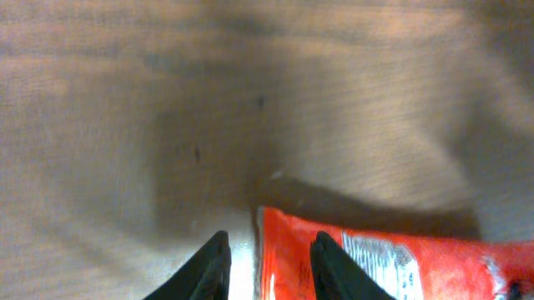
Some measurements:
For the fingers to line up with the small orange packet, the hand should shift 69mm to the right.
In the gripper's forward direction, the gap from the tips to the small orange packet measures 14mm.
